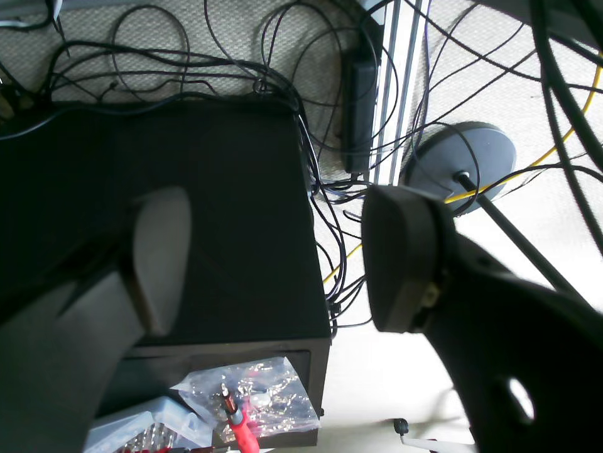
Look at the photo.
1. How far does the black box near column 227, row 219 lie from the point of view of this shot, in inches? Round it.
13 in, roughly.
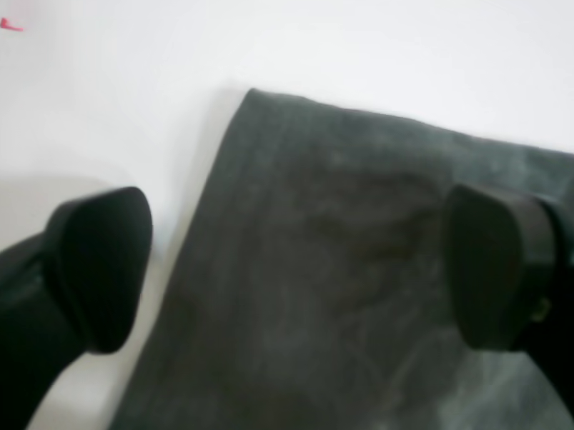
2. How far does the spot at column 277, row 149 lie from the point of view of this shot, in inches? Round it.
5 in, roughly.
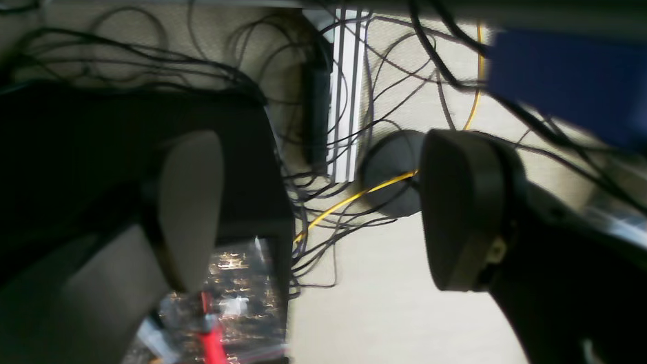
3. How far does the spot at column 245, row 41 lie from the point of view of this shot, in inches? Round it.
13 in, roughly.
